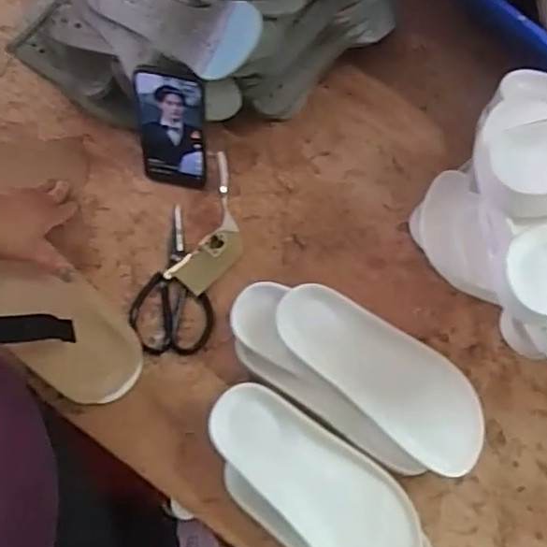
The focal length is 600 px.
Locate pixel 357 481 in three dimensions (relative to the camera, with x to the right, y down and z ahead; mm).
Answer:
(84, 193, 613)

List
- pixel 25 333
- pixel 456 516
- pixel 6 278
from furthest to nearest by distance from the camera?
pixel 6 278, pixel 456 516, pixel 25 333

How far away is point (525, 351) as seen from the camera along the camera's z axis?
0.689 meters

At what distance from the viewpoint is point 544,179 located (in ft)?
1.534

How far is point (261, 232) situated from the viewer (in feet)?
2.454

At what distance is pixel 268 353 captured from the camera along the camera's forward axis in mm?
649

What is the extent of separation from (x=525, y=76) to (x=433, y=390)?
346 millimetres

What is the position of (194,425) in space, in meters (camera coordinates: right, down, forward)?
(-0.080, 0.155, 0.689)

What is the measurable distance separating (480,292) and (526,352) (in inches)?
6.13

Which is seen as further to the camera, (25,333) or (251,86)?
(251,86)

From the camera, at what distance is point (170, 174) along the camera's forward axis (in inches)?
29.84

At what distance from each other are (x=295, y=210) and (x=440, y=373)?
0.268m

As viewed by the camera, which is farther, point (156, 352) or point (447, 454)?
point (156, 352)

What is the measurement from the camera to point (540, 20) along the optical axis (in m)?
0.642

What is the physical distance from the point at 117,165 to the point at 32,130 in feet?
0.416

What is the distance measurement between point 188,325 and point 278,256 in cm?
12.9

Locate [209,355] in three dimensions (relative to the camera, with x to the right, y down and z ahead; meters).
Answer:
(-0.067, 0.086, 0.706)

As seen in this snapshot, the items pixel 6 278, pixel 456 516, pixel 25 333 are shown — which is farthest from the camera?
pixel 6 278

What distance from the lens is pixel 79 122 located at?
31.13 inches

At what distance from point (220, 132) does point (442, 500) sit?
498 mm

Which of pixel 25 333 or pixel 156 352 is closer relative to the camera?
pixel 25 333

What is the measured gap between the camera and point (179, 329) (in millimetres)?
719

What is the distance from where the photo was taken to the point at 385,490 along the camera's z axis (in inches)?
24.19
